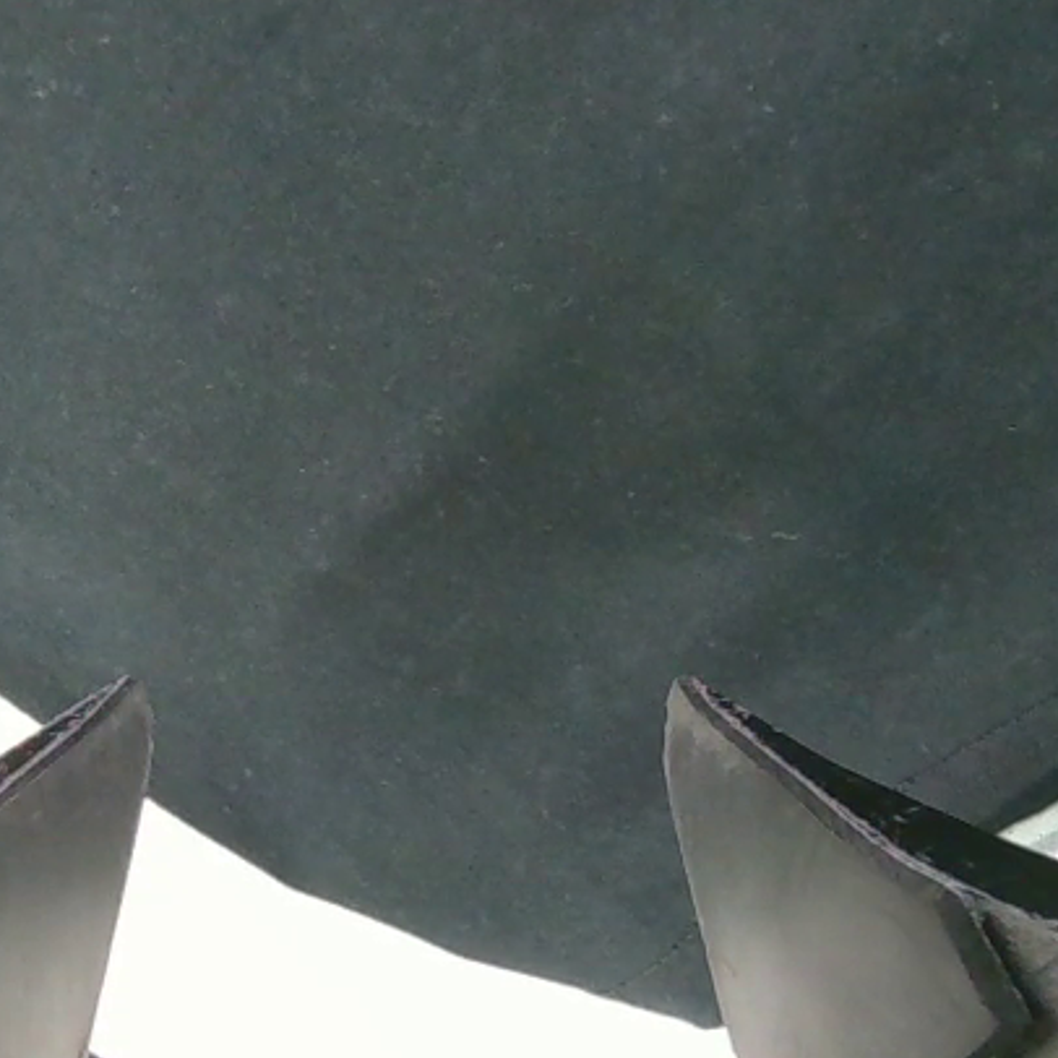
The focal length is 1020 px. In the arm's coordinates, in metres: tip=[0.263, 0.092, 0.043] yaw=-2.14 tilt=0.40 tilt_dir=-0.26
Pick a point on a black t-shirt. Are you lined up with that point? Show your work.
Black t-shirt: pixel (449, 392)
Where the gripper would land: (429, 606)
Offset right in the image ~ 0.004 m
Offset up in the image ~ 0.039 m
Image right, in the arm's axes = (cos(yaw), sin(yaw)) = (cos(-2.14), sin(-2.14)) = (-0.539, -0.842)
Image up, in the arm's axes = (-sin(yaw), cos(yaw)) = (0.842, -0.539)
Move = offset right * image right + offset up * image up = 0.004 * (-0.539, -0.842) + 0.039 * (0.842, -0.539) = (0.031, -0.024) m
Goal = tip + move = (0.263, 0.092) + (0.031, -0.024) = (0.294, 0.068) m
Length of the move = sqrt(0.031**2 + (-0.024)**2) = 0.039 m
Lined up (within 0.02 m)? 0.039 >= 0.02, so no
